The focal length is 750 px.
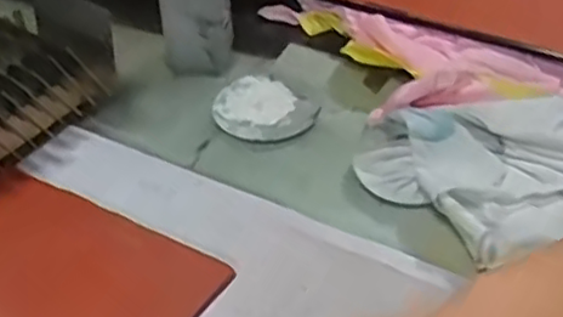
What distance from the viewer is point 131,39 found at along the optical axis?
713 millimetres

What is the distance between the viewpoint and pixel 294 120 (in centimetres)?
59.6

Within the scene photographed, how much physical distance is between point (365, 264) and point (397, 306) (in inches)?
1.44

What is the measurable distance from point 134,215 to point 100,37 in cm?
14.3

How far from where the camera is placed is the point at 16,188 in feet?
1.771

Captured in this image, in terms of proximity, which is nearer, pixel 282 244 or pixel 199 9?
pixel 282 244

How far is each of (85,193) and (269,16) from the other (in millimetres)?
260

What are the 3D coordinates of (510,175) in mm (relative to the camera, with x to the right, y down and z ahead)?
(153, 11, 500)

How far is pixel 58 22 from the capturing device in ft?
1.918

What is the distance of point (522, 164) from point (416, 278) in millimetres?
111

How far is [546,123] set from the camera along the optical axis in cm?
51.9

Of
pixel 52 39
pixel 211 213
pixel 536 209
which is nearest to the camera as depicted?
pixel 536 209

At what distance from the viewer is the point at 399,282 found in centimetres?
46.7

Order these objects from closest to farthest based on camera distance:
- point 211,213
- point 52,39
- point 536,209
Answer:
1. point 536,209
2. point 211,213
3. point 52,39

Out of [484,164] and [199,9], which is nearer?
[484,164]

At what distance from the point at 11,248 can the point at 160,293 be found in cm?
11.0

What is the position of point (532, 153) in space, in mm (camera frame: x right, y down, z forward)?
(170, -3, 507)

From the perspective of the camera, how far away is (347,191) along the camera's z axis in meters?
0.536

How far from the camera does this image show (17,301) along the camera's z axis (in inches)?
18.22

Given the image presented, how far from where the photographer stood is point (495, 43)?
617 millimetres

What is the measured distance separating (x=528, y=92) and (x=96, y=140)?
1.132 feet

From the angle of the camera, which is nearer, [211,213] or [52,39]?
[211,213]

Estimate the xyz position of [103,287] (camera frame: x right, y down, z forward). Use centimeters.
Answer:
(-10.8, 7.8, 46.6)
